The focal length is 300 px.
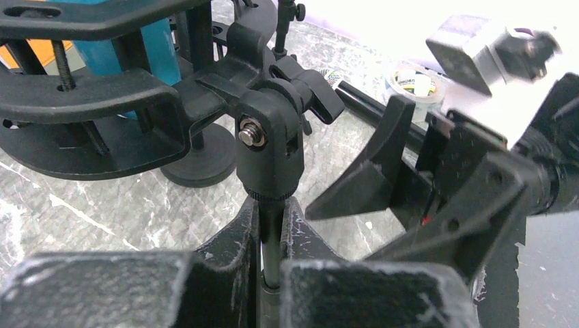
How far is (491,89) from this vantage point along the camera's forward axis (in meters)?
0.17

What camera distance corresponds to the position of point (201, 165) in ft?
1.27

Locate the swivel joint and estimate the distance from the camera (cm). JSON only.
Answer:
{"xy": [270, 137], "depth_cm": 9.9}

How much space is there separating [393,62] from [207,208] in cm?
50.4

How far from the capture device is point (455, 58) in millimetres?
167

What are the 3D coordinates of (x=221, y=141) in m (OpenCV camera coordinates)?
(-0.095, -0.035, 0.417)

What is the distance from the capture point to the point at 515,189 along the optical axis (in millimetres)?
136

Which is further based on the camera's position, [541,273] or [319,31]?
[319,31]

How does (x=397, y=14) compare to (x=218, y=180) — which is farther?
(x=397, y=14)

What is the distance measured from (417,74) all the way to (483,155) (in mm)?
441

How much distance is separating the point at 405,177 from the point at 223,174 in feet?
0.78

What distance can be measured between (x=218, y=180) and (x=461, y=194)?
299 millimetres

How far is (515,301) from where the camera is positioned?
1.128 ft

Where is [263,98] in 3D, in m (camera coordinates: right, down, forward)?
(-0.008, -0.023, 0.100)

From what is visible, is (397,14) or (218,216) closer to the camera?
(218,216)

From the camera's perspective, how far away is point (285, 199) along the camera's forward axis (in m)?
0.12

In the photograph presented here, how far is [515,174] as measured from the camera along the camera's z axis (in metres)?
0.14

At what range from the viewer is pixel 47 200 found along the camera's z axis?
13.69 inches
